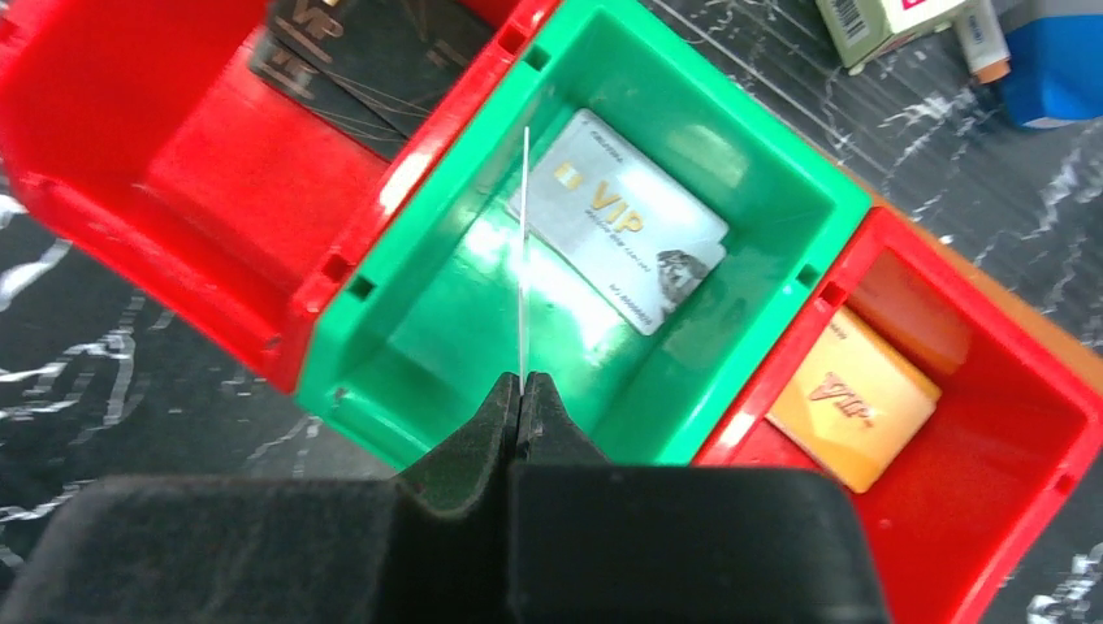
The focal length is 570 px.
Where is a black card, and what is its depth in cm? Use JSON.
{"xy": [351, 66], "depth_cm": 22.8}
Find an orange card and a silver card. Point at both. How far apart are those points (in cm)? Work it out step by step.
Orange card: at (852, 397), depth ~ 25.3 cm
Silver card: at (617, 239), depth ~ 25.0 cm
Gap in the image plane ~ 12.8 cm
Depth gap = 25.3 - 25.0 = 0.3 cm
Straight-line distance = sqrt(gap in the image plane**2 + depth gap**2) = sqrt(12.8**2 + 0.3**2) = 12.8 cm
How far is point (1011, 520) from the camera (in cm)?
20.1
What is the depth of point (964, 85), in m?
0.267
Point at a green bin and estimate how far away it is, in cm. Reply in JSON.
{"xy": [444, 338], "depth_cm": 25.0}
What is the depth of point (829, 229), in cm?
18.4
